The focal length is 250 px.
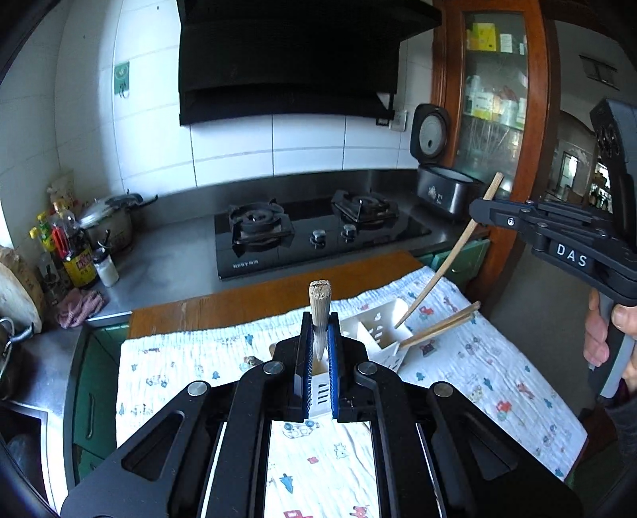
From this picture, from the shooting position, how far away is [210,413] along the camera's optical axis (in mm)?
61

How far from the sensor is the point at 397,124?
3.478ft

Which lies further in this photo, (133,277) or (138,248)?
(138,248)

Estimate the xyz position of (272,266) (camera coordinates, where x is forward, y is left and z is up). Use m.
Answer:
(0.657, 0.132, -0.025)

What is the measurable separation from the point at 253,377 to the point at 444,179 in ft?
3.395

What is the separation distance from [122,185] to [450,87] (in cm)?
159.4

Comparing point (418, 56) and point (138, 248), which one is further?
point (418, 56)

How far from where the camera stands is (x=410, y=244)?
0.788 meters

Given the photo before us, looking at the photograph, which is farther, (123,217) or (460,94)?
(460,94)

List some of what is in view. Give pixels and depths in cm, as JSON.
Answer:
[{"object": "patterned cloth", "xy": [477, 378], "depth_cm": 34.6}, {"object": "pot", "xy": [114, 229], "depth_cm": 61.9}, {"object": "wooden chopstick", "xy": [320, 306], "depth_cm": 10.4}, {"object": "rice cooker", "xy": [442, 192], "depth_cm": 91.5}, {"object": "white utensil holder", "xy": [377, 330], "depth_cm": 35.1}, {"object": "black gas hob", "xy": [314, 234], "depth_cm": 75.1}]

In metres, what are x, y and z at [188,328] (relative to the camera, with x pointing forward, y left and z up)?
(0.442, 0.277, -0.148)

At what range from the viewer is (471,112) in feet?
2.957

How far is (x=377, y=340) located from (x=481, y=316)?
0.314 metres

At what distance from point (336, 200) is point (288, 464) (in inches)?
35.71

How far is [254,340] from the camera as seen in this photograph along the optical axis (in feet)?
1.414

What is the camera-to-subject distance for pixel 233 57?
0.585 m

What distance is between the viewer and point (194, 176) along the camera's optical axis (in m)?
0.848

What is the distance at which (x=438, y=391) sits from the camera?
0.209 ft
